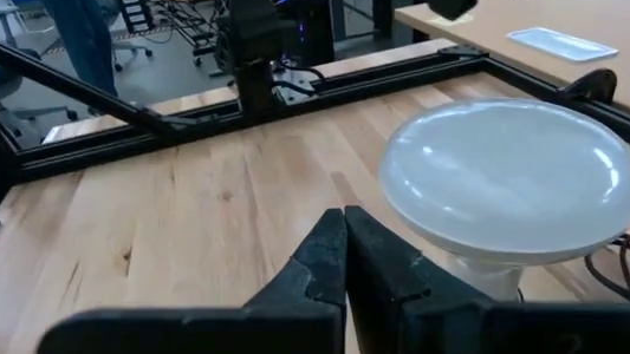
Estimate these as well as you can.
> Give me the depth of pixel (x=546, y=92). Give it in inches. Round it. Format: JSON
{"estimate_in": 20}
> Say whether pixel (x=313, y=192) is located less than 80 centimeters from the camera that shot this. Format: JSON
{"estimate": true}
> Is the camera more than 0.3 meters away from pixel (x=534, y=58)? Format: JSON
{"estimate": true}
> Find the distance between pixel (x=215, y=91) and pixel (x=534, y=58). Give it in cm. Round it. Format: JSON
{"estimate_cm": 55}
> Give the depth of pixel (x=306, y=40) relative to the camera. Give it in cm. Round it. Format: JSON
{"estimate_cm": 252}
